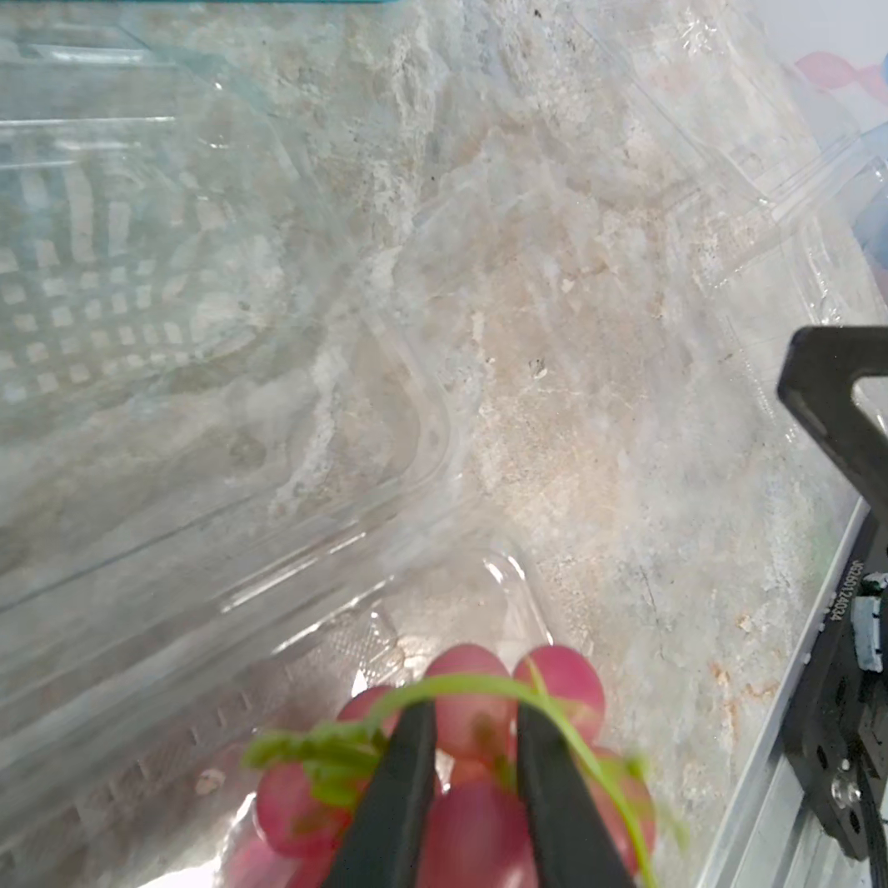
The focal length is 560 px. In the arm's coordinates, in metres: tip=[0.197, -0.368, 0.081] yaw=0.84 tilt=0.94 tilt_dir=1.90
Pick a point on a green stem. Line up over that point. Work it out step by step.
Green stem: pixel (468, 681)
Going straight down, the gripper lands at: (479, 715)
Gap right in the image ≈ 0.000 m
Gap up in the image ≈ 0.005 m
Image right, in the arm's axes = (cos(yaw), sin(yaw)) = (cos(0.84), sin(0.84)) = (0.667, 0.745)
Image up, in the arm's axes = (-sin(yaw), cos(yaw)) = (-0.745, 0.667)
Move = gap right × image right + gap up × image up = 0.000 × (0.667, 0.745) + 0.005 × (-0.745, 0.667) = (-0.004, 0.003) m
New position = tip + move = (0.197, -0.368) + (-0.004, 0.003) = (0.193, -0.365) m
Distance to move = √((-0.004)² + 0.003²) = 0.005 m
Lined up to begin with (within 0.02 m)? 0.005 < 0.02, so yes
